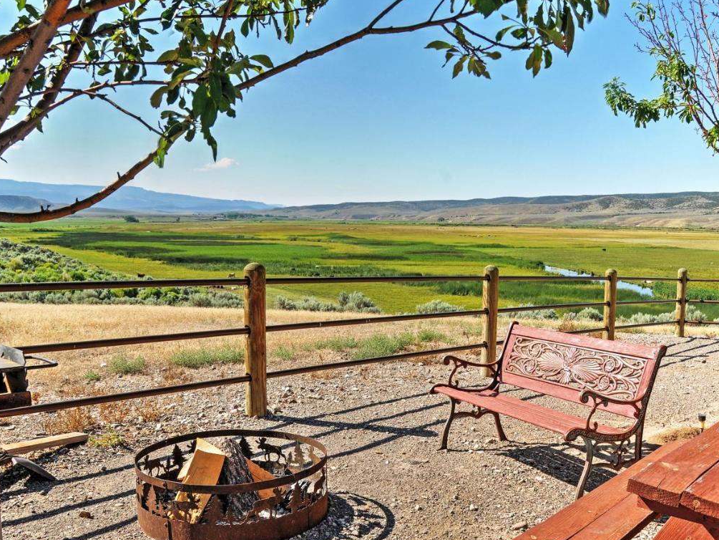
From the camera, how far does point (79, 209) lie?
6.58 ft

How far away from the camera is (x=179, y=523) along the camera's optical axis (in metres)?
2.94

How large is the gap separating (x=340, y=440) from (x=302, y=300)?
2498 centimetres

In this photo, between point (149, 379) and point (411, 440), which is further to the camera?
point (149, 379)

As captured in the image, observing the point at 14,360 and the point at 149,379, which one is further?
the point at 149,379

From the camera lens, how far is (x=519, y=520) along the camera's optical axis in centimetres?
328

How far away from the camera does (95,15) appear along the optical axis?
2.05 m

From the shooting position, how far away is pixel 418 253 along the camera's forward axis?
3111 inches

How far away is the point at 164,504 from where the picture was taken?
3.04 metres

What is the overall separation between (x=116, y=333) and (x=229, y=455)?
12.5 m

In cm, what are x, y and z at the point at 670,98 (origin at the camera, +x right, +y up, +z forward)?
(255, 140, 500)

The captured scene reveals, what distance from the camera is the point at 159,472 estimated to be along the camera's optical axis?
11.3ft

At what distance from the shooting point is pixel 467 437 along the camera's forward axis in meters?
4.61

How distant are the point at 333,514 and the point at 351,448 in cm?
110

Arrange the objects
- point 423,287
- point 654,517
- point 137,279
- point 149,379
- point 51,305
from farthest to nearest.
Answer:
point 423,287 → point 51,305 → point 149,379 → point 137,279 → point 654,517

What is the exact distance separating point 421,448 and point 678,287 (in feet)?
22.3

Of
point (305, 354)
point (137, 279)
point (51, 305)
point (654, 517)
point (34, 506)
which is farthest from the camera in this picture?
point (51, 305)

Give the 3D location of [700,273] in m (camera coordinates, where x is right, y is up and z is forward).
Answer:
(27.48, -0.26, 48.80)

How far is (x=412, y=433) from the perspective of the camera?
4.75 metres

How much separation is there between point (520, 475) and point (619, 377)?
0.88 m

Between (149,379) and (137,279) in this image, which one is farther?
(149,379)

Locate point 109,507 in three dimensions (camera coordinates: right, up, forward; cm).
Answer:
(-138, -131, 344)

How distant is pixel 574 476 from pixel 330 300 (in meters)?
33.5
